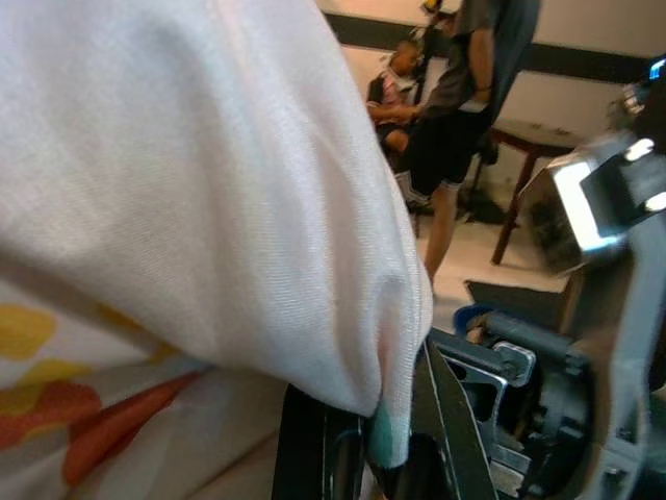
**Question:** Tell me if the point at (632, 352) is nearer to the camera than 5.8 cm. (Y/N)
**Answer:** N

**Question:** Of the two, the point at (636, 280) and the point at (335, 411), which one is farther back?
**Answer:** the point at (636, 280)

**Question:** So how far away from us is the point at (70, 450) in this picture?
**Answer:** around 8.5 cm

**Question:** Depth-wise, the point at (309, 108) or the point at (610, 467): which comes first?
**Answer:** the point at (309, 108)

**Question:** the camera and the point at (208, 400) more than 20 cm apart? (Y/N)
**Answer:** N

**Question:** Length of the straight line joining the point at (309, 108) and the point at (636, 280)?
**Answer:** around 10.6 cm

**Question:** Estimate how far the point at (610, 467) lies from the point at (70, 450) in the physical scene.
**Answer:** around 13.3 cm

